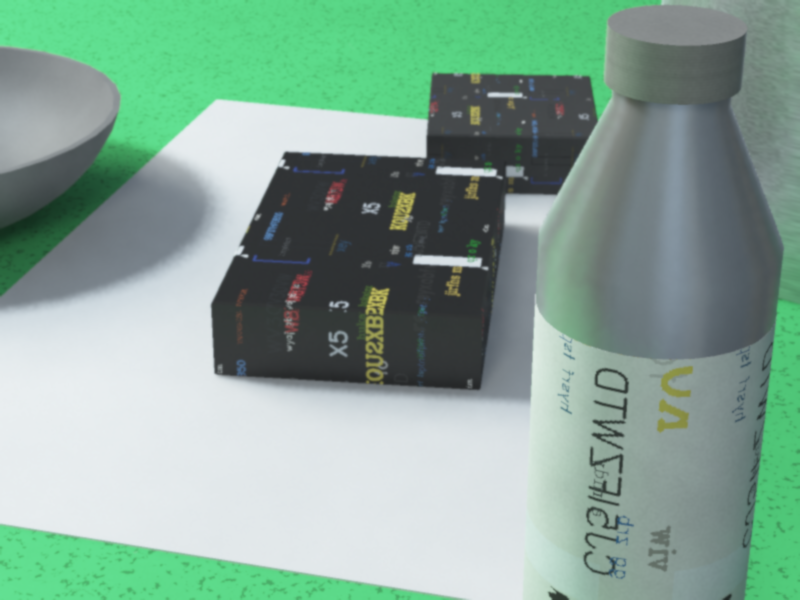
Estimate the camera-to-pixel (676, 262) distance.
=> about 36.5 cm
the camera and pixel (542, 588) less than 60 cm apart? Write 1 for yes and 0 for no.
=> 1
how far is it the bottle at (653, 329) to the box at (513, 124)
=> about 35.3 cm
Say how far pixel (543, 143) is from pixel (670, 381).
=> about 33.8 cm
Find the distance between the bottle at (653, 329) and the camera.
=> about 36.9 cm
